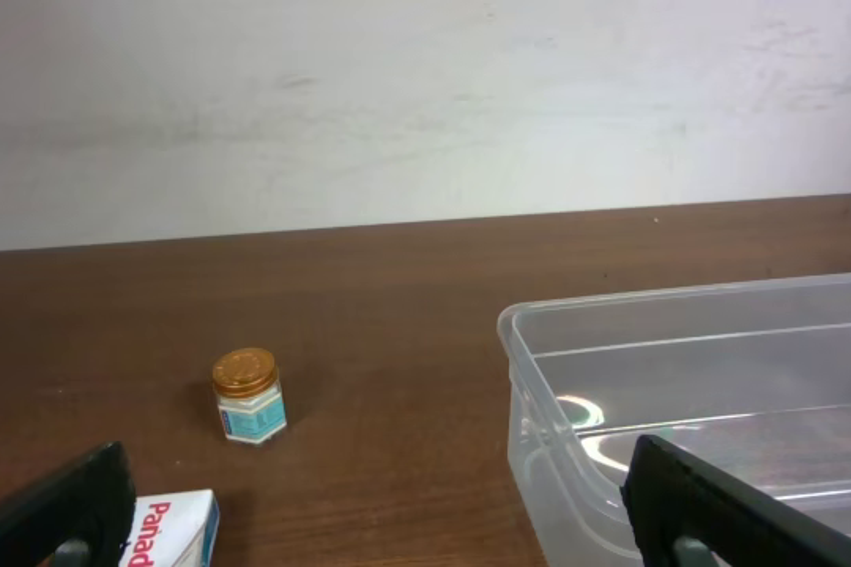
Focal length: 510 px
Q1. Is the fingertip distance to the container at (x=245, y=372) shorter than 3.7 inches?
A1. no

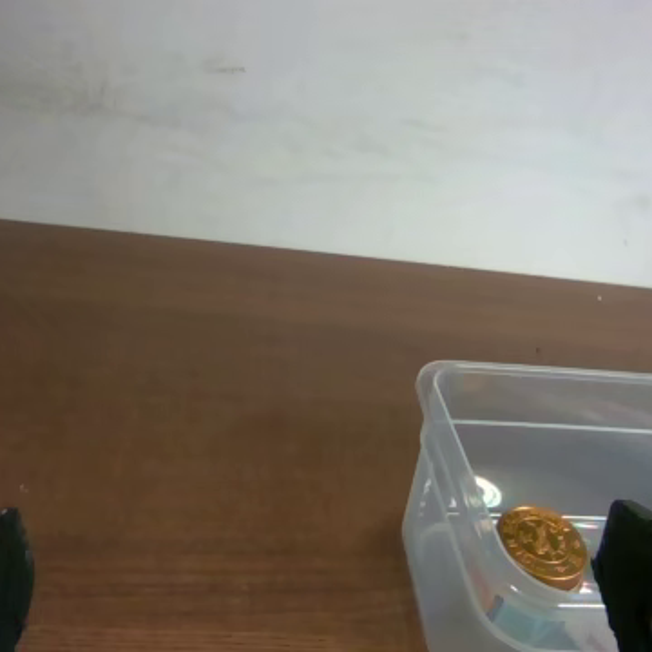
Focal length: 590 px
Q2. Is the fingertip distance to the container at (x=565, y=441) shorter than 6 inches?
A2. no

